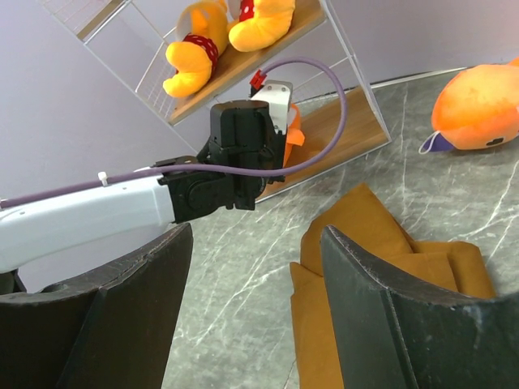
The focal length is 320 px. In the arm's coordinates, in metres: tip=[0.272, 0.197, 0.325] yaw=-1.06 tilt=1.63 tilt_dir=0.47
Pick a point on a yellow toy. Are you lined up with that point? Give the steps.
Yellow toy: at (262, 22)
Where the gripper would land, going straight down: (436, 380)
Error right in the image ≈ -0.012 m
Error up in the image ≈ 0.347 m
Image right, in the arm's axes = (cos(yaw), sin(yaw)) = (cos(-1.06), sin(-1.06)) = (0.489, -0.872)
Image up, in the arm's axes = (-sin(yaw), cos(yaw)) = (0.872, 0.489)
Move = error right * image right + error up * image up = -0.012 * (0.489, -0.872) + 0.347 * (0.872, 0.489) = (0.297, 0.180) m
New position = tip + move = (0.272, 0.197) + (0.297, 0.180) = (0.569, 0.377) m
Distance to move = sqrt(0.297^2 + 0.180^2) = 0.347 m
Lined up (within 0.02 m)? 0.347 >= 0.02, so no
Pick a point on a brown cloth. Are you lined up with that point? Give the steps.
Brown cloth: at (452, 265)
Where the gripper would land, going straight down: (436, 380)
Error right in the image ≈ 0.062 m
Error up in the image ≈ 0.095 m
Image right, in the arm's axes = (cos(yaw), sin(yaw)) = (cos(-1.06), sin(-1.06)) = (0.489, -0.872)
Image up, in the arm's axes = (-sin(yaw), cos(yaw)) = (0.872, 0.489)
Move = error right * image right + error up * image up = 0.062 * (0.489, -0.872) + 0.095 * (0.872, 0.489) = (0.113, -0.008) m
New position = tip + move = (0.272, 0.197) + (0.113, -0.008) = (0.385, 0.189) m
Distance to move = sqrt(0.113^2 + (-0.008)^2) = 0.113 m
Lined up (within 0.02 m)? 0.113 >= 0.02, so no
